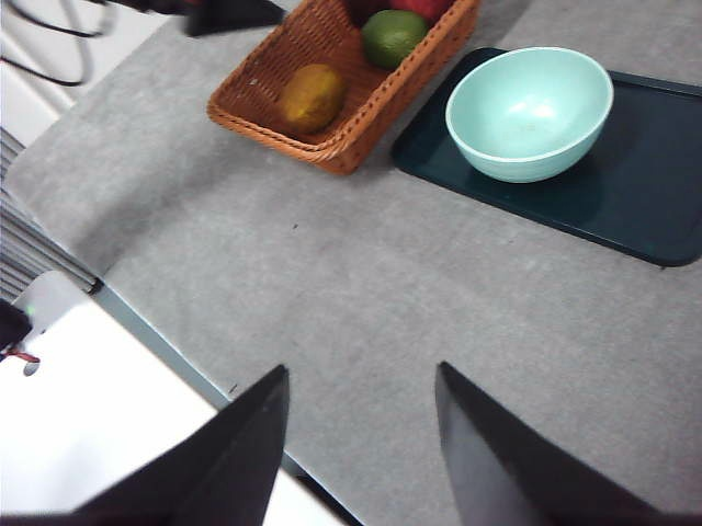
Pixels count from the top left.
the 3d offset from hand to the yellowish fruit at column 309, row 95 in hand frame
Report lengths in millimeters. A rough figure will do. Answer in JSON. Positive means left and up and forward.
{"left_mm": 49, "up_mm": 48, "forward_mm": 403}
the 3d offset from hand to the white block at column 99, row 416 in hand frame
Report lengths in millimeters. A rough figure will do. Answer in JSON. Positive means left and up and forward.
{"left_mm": 224, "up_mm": -207, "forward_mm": 245}
